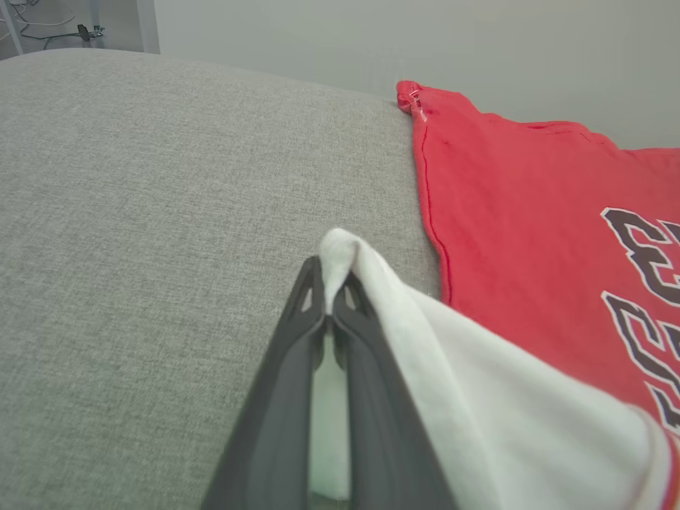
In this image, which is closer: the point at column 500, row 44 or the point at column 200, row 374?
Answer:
point at column 200, row 374
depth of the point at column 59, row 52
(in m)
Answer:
0.289
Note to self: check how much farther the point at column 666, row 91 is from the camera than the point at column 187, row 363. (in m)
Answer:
0.393
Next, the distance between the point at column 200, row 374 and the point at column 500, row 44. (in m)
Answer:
0.574
